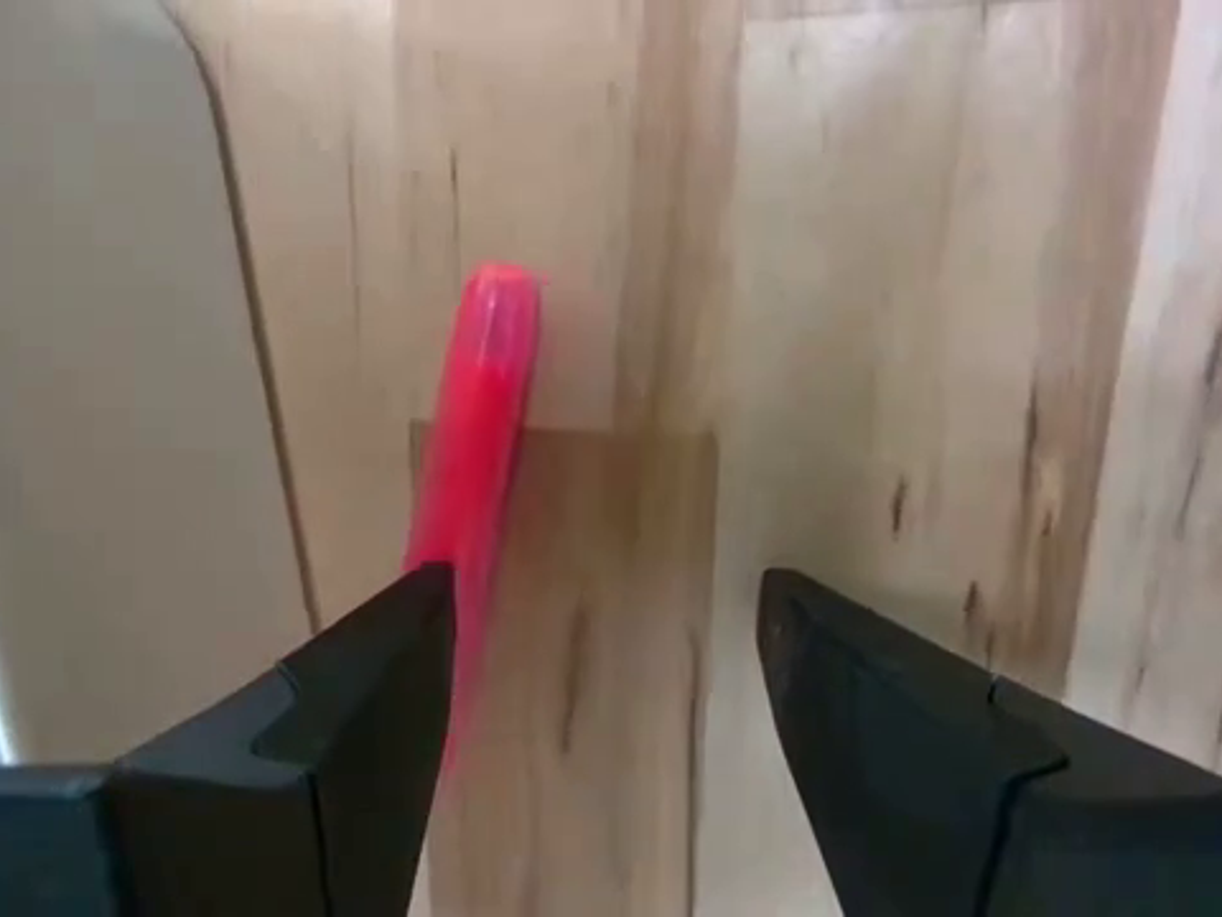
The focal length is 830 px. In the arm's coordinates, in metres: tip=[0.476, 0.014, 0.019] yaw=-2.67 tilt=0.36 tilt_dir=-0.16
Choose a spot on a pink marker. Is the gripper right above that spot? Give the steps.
Pink marker: pixel (482, 383)
Where the gripper would land: (632, 598)
Offset right in the image ≈ -0.019 m
Offset up in the image ≈ 0.030 m
Image right, in the arm's axes = (cos(yaw), sin(yaw)) = (cos(-2.67), sin(-2.67)) = (-0.891, -0.454)
Image up, in the arm's axes = (-sin(yaw), cos(yaw)) = (0.454, -0.891)
Move = offset right × image right + offset up × image up = -0.019 × (-0.891, -0.454) + 0.030 × (0.454, -0.891) = (0.031, -0.018) m
Goal = tip + move = (0.476, 0.014) + (0.031, -0.018) = (0.507, -0.004) m
Distance to move = √(0.031² + (-0.018)²) = 0.036 m
Lined up (within 0.02 m)? 0.036 ≥ 0.02, so no
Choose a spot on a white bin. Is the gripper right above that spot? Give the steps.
White bin: pixel (8, 383)
Where the gripper would land: (632, 598)
Offset right in the image ≈ -0.049 m
Offset up in the image ≈ 0.031 m
Image right, in the arm's axes = (cos(yaw), sin(yaw)) = (cos(-2.67), sin(-2.67)) = (-0.891, -0.454)
Image up, in the arm's axes = (-sin(yaw), cos(yaw)) = (0.454, -0.891)
Move = offset right × image right + offset up × image up = -0.049 × (-0.891, -0.454) + 0.031 × (0.454, -0.891) = (0.058, -0.005) m
Goal = tip + move = (0.476, 0.014) + (0.058, -0.005) = (0.534, 0.009) m
Distance to move = √(0.058² + (-0.005)²) = 0.058 m
Lined up (within 0.02 m)? 0.058 ≥ 0.02, so no
